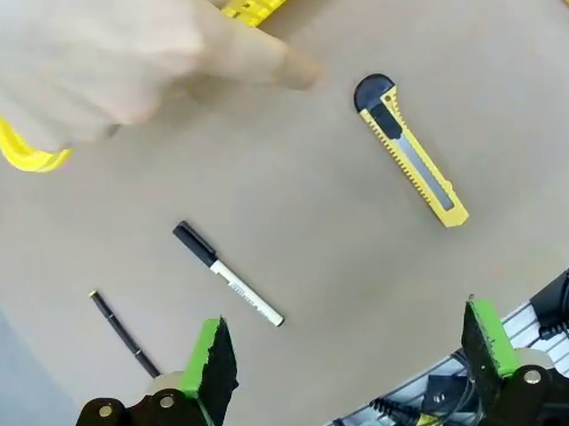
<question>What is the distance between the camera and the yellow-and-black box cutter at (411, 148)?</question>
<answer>The depth of the yellow-and-black box cutter at (411, 148) is 34.1cm.</answer>
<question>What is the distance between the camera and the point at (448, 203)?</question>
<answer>The depth of the point at (448, 203) is 34.4cm.</answer>
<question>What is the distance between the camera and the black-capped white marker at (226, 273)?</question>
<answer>The depth of the black-capped white marker at (226, 273) is 40.6cm.</answer>
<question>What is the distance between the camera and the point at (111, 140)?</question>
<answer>The depth of the point at (111, 140) is 40.9cm.</answer>
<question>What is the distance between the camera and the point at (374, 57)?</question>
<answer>The depth of the point at (374, 57) is 33.4cm.</answer>
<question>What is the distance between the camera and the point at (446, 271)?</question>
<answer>The depth of the point at (446, 271) is 36.4cm.</answer>
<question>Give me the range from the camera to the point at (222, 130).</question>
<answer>From the lens, the point at (222, 130) is about 38.0cm away.</answer>
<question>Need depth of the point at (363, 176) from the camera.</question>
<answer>The point at (363, 176) is at a depth of 36.1cm.</answer>
